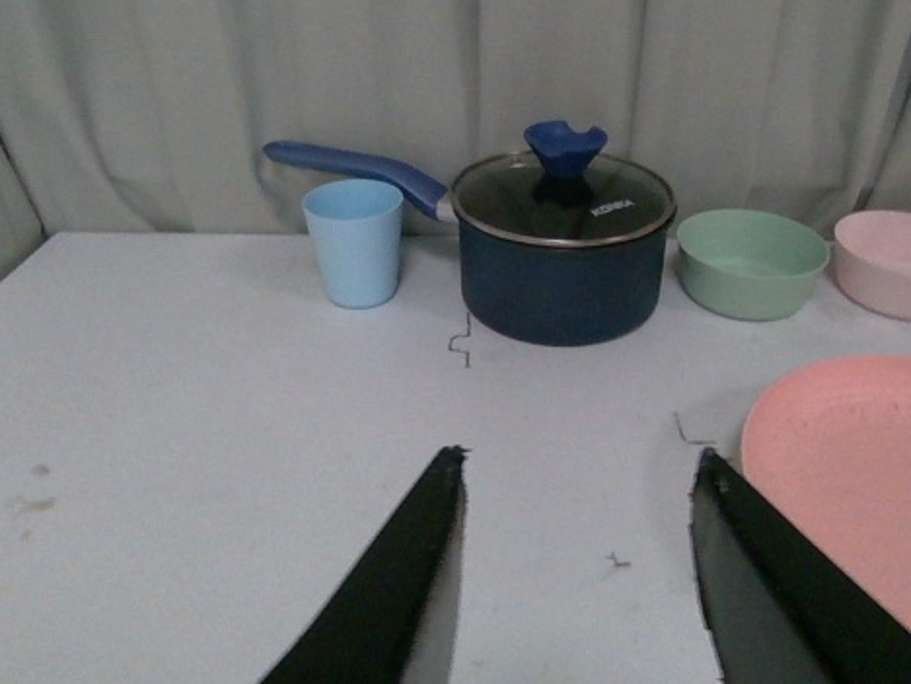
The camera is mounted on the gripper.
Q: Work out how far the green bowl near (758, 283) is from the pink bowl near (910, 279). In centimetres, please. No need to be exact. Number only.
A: 12
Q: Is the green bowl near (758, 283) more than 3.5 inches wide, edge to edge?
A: yes
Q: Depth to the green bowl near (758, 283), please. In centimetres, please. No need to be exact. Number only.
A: 58
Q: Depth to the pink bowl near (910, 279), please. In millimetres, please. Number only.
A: 583
